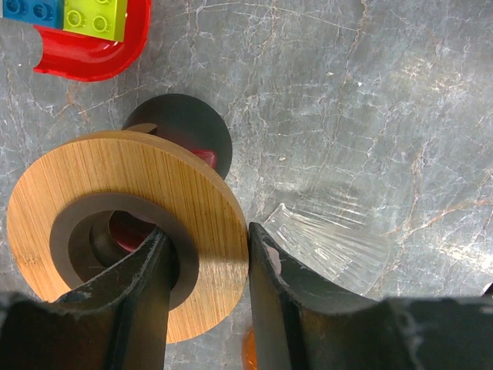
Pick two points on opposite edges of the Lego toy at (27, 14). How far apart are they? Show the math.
True span: about 3.4 cm
Opposite edges: (3, 14), (62, 14)
Span in the image = 62 - 3 = 59 px
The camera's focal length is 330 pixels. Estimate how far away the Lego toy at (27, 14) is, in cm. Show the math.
Depth = focal length * true span / span in the image = 330 * 3.4 / 59 = 19.0 cm
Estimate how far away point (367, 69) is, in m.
0.25
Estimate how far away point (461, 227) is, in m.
0.28
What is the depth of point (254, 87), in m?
0.26
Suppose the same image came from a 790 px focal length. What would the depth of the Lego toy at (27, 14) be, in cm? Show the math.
Depth = focal length * true span / span in the image = 790 * 3.4 / 59 = 45.5 cm
